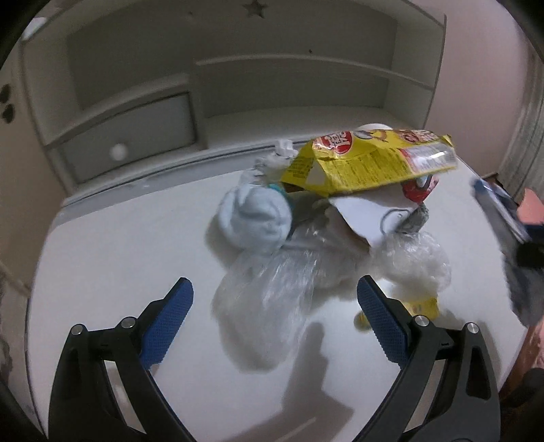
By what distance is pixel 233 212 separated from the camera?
0.163 metres

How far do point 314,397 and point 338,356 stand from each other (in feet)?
0.113

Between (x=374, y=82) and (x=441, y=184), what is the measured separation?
345 millimetres

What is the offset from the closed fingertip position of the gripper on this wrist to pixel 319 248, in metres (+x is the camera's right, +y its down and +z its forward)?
(0.033, -0.016, 0.011)

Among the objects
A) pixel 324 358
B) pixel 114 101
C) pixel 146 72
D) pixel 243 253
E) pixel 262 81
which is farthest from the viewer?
pixel 262 81

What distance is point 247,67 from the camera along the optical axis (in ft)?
0.696

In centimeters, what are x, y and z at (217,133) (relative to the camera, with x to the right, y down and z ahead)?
(-9.1, -14.5, 31.6)

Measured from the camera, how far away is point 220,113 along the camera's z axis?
37.4cm

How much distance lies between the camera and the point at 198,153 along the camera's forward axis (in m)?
0.270

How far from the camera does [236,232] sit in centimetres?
15.7

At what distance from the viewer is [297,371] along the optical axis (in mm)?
111

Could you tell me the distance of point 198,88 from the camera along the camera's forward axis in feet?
0.698

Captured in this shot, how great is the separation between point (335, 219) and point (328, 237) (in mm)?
13

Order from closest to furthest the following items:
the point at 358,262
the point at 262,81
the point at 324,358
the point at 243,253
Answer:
the point at 324,358 → the point at 358,262 → the point at 243,253 → the point at 262,81

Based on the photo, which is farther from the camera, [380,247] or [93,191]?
[93,191]

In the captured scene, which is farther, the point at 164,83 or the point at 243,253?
the point at 164,83

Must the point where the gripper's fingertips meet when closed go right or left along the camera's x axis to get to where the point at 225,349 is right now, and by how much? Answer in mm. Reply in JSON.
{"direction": "left", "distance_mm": 32}

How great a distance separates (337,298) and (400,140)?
0.446 ft

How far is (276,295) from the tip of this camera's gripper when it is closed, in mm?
19

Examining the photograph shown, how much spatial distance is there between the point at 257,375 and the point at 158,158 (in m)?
0.291

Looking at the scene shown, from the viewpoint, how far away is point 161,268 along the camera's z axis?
15.9 centimetres

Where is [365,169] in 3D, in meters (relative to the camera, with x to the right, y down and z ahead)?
(0.066, -0.036, 0.134)

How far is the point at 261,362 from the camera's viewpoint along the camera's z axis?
115mm

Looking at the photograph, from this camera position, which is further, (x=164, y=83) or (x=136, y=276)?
(x=164, y=83)

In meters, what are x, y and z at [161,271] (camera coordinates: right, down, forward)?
(-0.095, 0.043, 0.157)

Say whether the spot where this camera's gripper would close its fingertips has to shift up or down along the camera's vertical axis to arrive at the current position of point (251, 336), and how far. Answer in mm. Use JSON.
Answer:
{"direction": "down", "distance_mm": 45}

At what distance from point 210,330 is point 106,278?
0.117m
